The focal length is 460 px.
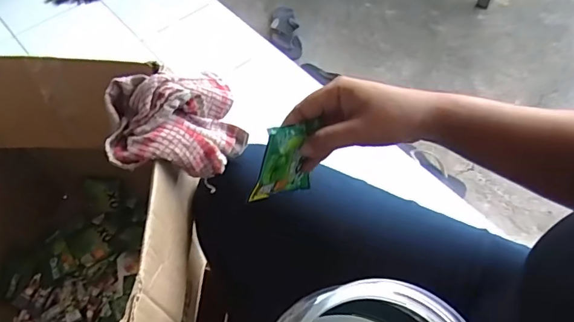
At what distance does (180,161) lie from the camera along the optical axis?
0.445 metres

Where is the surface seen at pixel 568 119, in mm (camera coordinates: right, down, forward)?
(240, -36, 390)

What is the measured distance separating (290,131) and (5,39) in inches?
56.51

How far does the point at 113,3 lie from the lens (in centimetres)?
150.6

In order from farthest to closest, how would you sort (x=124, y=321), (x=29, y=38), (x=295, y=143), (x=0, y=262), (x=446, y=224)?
(x=29, y=38) > (x=0, y=262) > (x=446, y=224) > (x=295, y=143) > (x=124, y=321)

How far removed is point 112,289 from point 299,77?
96.0 centimetres

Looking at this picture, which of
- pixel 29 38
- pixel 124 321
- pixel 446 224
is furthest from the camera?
pixel 29 38

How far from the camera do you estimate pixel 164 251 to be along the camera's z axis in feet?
1.404

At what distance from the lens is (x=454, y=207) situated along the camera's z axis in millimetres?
1214

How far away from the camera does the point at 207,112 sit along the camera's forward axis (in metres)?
0.496

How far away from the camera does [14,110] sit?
544mm

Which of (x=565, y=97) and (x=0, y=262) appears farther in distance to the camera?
(x=565, y=97)

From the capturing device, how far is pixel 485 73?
152.1cm

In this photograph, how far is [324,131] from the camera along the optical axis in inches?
15.35

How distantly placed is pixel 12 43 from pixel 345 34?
108.7 centimetres

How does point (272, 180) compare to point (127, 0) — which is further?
point (127, 0)

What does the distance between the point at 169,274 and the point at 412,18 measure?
1.439 meters

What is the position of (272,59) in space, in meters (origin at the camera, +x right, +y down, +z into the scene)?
(-0.049, -0.334, 1.510)

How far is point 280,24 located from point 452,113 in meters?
1.275

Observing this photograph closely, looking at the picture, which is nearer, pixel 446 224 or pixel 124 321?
pixel 124 321

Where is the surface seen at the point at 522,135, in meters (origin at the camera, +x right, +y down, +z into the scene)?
(0.202, -0.022, 0.394)

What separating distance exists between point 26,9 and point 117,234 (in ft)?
3.755

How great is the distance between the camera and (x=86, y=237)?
2.361ft
